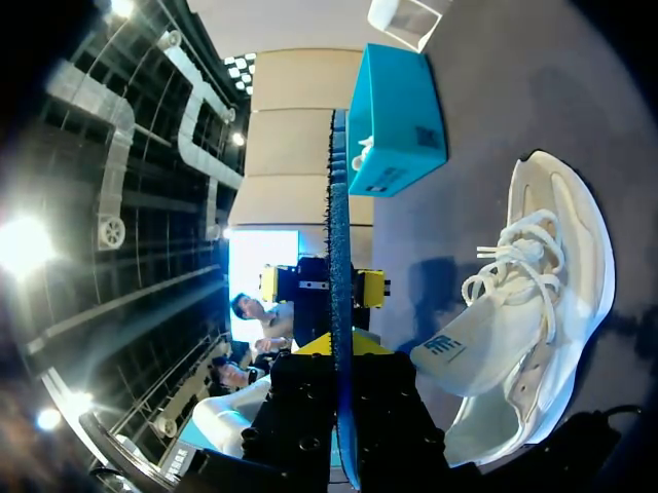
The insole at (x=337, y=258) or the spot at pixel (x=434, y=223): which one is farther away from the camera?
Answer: The spot at pixel (x=434, y=223) is further.
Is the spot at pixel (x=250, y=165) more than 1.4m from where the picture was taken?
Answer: yes
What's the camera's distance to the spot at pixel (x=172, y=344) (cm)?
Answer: 363.9cm, roughly.
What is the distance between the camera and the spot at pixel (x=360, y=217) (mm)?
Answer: The spot at pixel (x=360, y=217) sits about 2008mm away.
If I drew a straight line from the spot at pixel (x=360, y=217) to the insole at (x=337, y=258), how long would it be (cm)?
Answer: Best guess: 196.8cm.
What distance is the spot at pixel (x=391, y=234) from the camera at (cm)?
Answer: The camera is 67.7cm from the spot at pixel (x=391, y=234).
